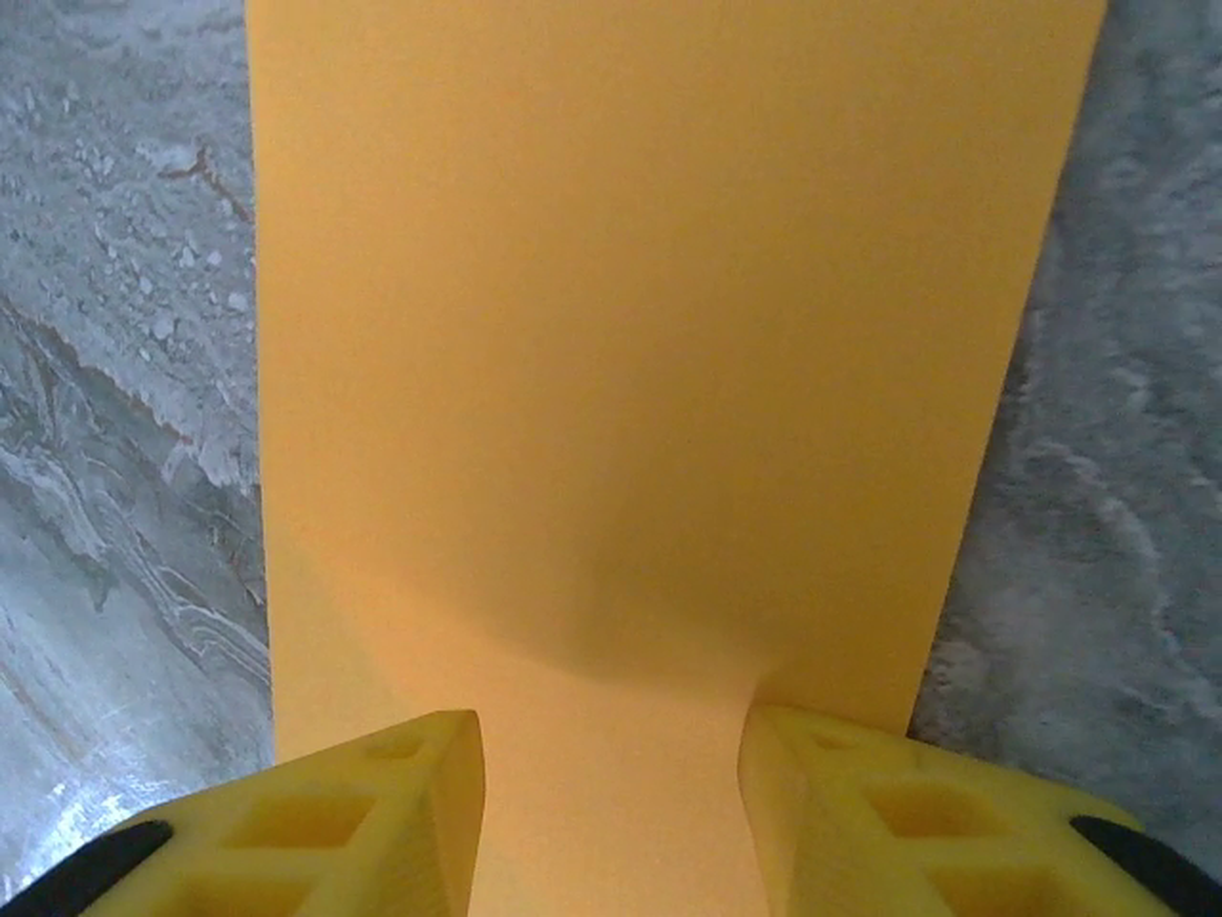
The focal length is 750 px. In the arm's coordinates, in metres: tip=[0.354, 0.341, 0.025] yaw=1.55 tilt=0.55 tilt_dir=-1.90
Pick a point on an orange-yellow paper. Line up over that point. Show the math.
Orange-yellow paper: pixel (642, 291)
Going straight down, the gripper lands at: (644, 716)
Offset right in the image ≈ 0.001 m
Offset up in the image ≈ 0.055 m
Image right, in the arm's axes = (cos(yaw), sin(yaw)) = (cos(1.55), sin(1.55)) = (0.021, 1.000)
Image up, in the arm's axes = (-sin(yaw), cos(yaw)) = (-1.000, 0.021)
Move = offset right · image right + offset up · image up = 0.001 · (0.021, 1.000) + 0.055 · (-1.000, 0.021) = (-0.055, 0.002) m
New position = tip + move = (0.354, 0.341) + (-0.055, 0.002) = (0.299, 0.343) m
Distance to move = √((-0.055)² + 0.002²) = 0.055 m
Lined up already (within 0.02 m)? 0.055 ≥ 0.02, so no
